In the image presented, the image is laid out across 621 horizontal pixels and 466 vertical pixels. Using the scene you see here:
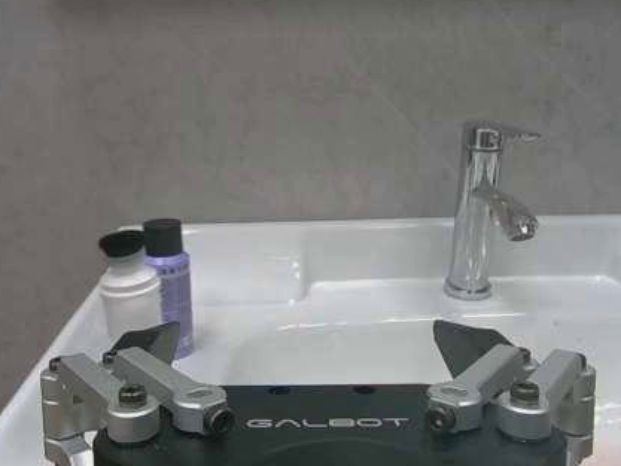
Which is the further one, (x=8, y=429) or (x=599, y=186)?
(x=599, y=186)

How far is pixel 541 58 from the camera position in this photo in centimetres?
66.1

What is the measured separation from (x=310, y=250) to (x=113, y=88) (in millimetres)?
286

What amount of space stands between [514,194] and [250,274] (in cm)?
32.5

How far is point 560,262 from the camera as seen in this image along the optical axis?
0.70 meters

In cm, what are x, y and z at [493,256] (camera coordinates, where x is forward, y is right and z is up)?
(70.0, 21.3, -2.7)

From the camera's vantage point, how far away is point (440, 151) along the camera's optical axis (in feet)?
2.24

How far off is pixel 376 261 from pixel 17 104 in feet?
1.45

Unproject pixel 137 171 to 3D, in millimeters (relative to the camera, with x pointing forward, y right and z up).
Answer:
(662, -199, 70)

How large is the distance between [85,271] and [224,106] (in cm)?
26.0

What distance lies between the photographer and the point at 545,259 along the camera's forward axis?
0.70 m

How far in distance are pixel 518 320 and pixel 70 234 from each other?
0.51m

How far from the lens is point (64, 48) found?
616 mm

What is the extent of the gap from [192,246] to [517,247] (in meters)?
0.38

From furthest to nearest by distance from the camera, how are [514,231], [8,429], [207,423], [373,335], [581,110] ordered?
1. [581,110]
2. [373,335]
3. [514,231]
4. [8,429]
5. [207,423]

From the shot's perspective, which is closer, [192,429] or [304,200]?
[192,429]

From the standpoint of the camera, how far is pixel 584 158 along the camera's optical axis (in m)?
0.70

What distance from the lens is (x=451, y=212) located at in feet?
2.32

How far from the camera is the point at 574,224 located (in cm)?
70.1

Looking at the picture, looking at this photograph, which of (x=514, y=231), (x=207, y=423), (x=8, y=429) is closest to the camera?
(x=207, y=423)

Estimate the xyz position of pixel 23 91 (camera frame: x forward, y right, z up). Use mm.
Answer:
(627, -320, 157)

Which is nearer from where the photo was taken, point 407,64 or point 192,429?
point 192,429

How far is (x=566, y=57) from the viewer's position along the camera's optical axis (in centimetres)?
66.3
